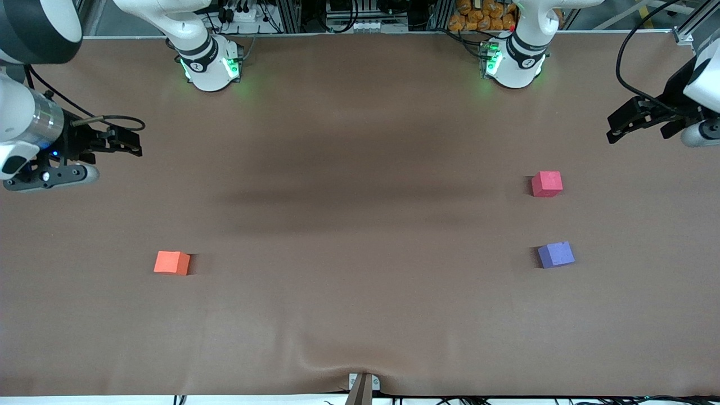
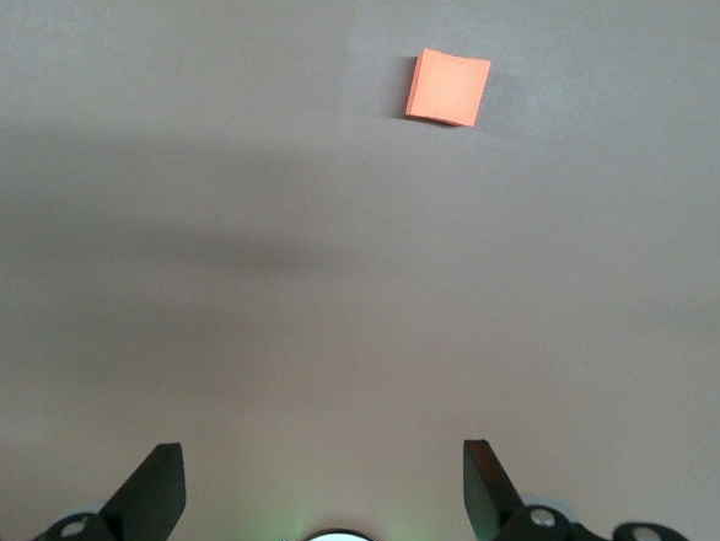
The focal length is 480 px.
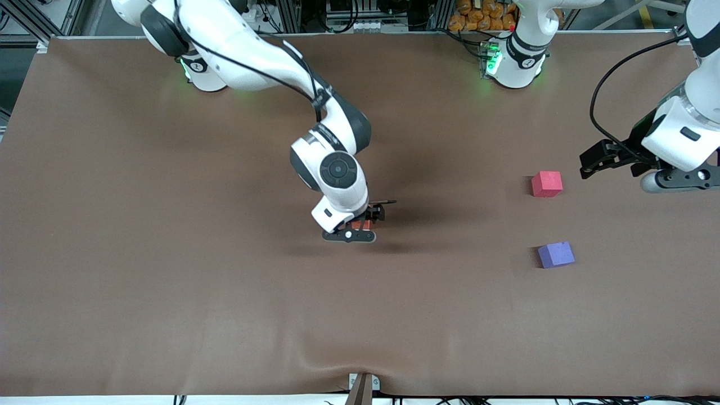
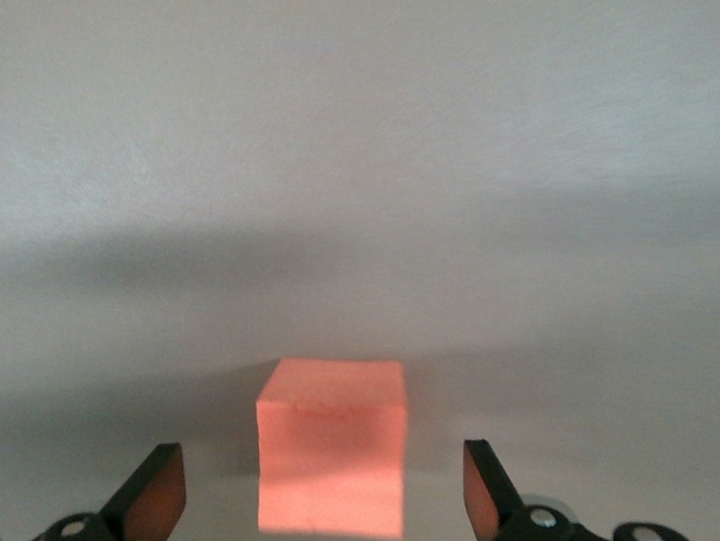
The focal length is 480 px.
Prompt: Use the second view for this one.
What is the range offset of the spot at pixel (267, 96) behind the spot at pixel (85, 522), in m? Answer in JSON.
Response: {"estimate_m": 0.399}

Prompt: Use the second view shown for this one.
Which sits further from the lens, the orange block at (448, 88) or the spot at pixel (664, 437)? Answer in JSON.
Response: {"estimate": "spot at pixel (664, 437)"}

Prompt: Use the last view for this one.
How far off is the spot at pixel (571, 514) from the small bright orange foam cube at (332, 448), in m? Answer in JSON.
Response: {"estimate_m": 0.158}

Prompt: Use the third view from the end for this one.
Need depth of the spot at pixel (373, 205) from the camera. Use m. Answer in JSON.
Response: {"estimate_m": 0.537}

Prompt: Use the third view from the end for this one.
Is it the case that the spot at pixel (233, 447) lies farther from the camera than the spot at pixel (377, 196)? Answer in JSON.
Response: {"estimate": true}

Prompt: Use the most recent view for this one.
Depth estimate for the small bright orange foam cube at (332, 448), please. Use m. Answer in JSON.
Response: {"estimate_m": 0.188}

